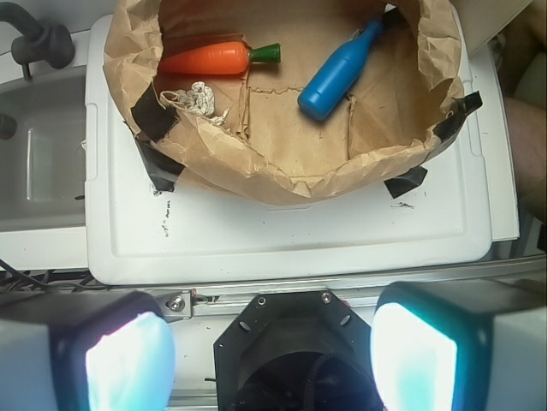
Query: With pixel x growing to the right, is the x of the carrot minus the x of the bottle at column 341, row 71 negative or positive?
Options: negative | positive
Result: negative
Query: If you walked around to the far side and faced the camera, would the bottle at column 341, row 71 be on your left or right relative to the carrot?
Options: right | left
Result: left
